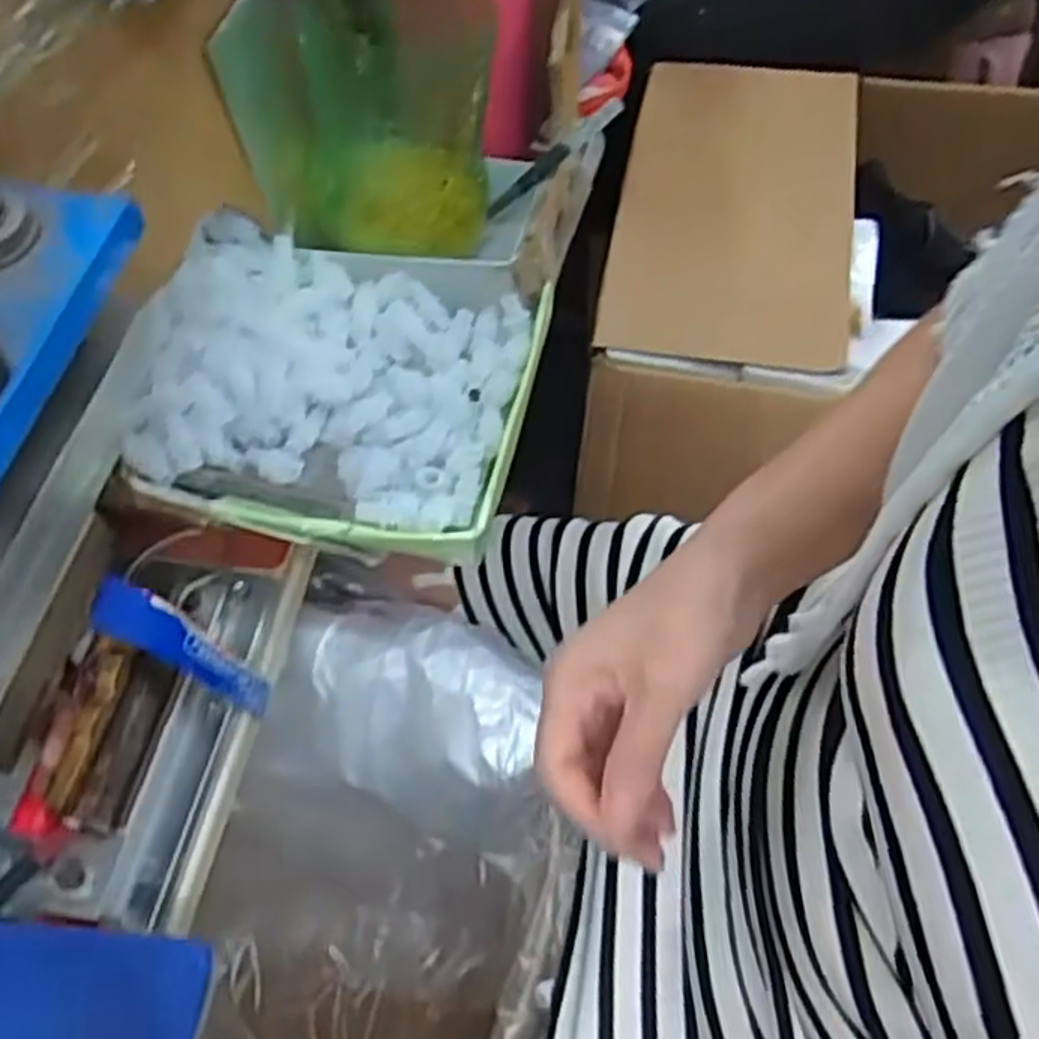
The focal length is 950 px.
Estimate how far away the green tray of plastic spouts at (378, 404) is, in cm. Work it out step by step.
Edge pixels: (139, 333), (526, 407)
True span ~ 22.0 cm
Span in pixels = sqrt((526 - 139)**2 + (407 - 333)**2) = 394 px
Depth = focal length * true span / span in pixels = 950 * 22.0 / 394 = 53.0 cm
